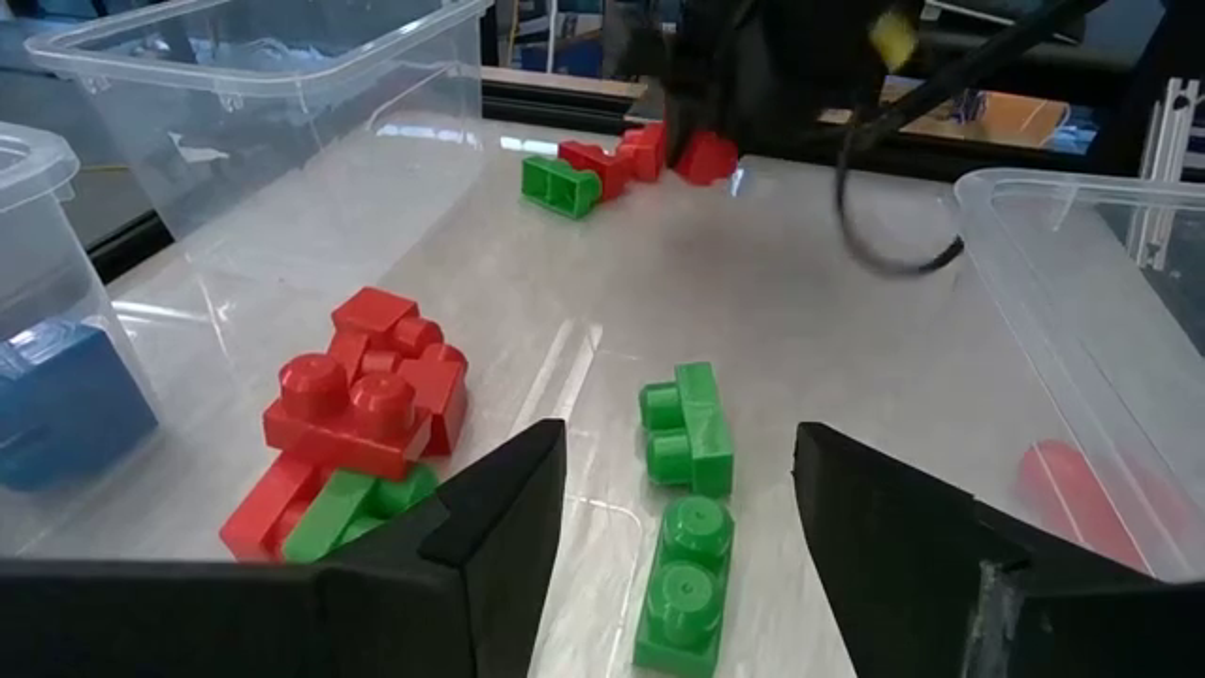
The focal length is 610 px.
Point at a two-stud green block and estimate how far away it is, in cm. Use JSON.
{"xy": [362, 500], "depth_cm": 26.1}
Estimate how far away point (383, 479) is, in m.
0.271
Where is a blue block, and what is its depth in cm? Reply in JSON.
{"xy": [78, 417], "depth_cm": 27.9}
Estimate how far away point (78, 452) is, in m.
0.283
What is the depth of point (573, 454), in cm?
32.2
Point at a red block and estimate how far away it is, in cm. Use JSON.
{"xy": [358, 430], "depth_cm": 26.4}
